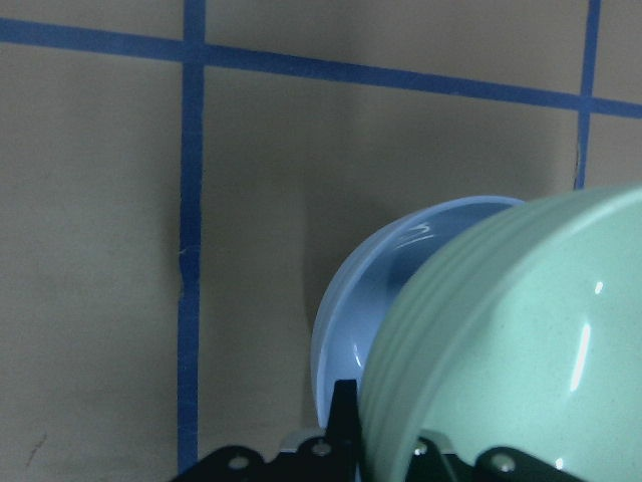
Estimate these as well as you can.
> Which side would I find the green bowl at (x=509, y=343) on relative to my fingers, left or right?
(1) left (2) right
(2) right
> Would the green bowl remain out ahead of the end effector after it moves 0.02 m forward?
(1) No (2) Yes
(1) No
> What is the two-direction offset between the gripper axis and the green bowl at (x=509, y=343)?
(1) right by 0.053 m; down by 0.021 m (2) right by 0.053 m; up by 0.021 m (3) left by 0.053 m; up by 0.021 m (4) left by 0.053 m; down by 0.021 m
(2) right by 0.053 m; up by 0.021 m
